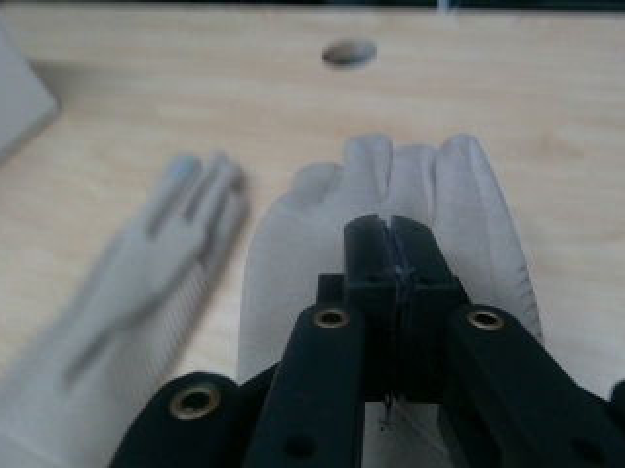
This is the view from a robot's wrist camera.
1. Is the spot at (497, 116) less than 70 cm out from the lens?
yes
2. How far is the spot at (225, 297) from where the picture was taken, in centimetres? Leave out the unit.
23.5
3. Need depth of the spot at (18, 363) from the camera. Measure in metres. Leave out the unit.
0.232
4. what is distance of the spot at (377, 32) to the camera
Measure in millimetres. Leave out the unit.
394
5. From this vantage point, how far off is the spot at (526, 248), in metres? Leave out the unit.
0.218
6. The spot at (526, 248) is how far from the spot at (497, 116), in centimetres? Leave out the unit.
11.7
